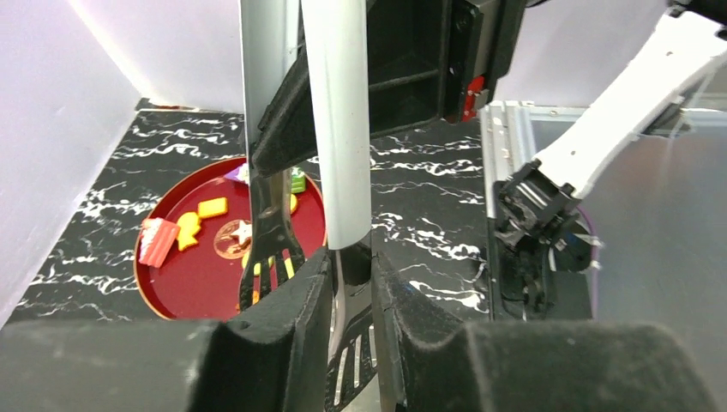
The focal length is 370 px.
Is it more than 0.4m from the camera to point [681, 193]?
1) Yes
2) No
1)
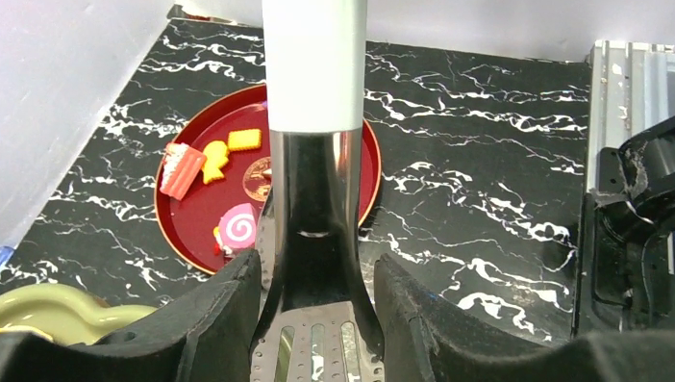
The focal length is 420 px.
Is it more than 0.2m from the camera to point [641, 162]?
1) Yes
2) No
1)
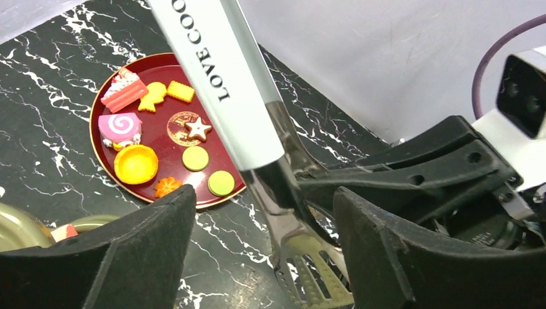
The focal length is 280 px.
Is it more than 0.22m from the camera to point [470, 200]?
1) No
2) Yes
1)
